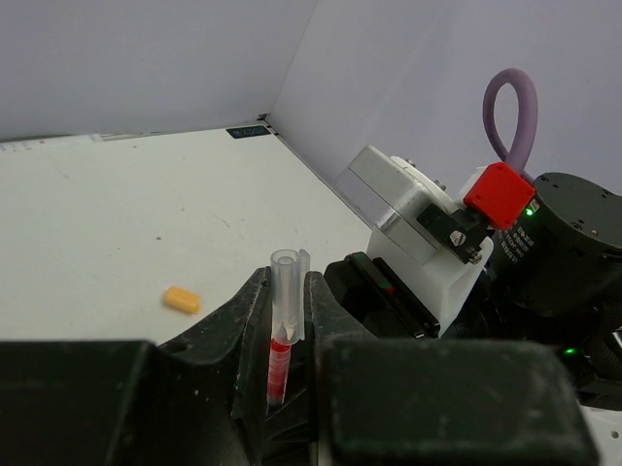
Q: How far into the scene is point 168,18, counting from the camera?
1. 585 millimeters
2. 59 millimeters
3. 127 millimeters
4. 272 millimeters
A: 1. 585 millimeters
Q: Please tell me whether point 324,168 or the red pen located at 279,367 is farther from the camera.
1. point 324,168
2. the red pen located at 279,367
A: 1. point 324,168
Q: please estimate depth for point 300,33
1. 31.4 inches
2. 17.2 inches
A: 1. 31.4 inches
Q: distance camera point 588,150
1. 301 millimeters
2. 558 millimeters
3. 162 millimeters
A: 2. 558 millimeters
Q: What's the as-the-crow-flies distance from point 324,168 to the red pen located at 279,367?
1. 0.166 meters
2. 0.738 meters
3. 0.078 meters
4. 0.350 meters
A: 2. 0.738 meters
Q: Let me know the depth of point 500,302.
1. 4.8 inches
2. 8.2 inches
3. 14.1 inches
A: 2. 8.2 inches
